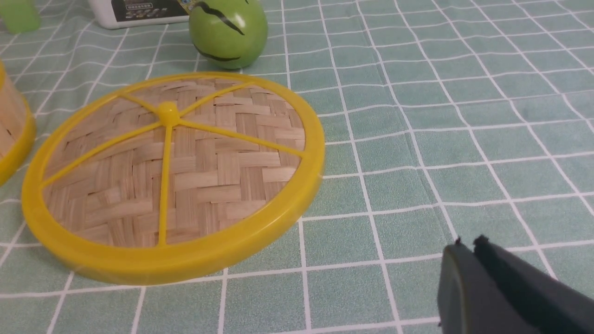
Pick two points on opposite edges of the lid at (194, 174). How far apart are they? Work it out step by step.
Actual size ≈ 21.3 cm
Edges: (22, 204), (324, 153)
Apparent size = √((324 − 22)² + (204 − 153)²) = 306 px
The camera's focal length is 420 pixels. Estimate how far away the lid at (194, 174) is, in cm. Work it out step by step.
Distance from the camera = focal length × actual size / apparent size = 420 × 21.3 / 306 = 29.2 cm
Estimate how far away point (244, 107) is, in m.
0.34
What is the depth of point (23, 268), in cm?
27.4
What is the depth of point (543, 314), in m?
0.08
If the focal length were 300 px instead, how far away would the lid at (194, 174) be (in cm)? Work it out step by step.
Distance from the camera = focal length × actual size / apparent size = 300 × 21.3 / 306 = 20.9 cm
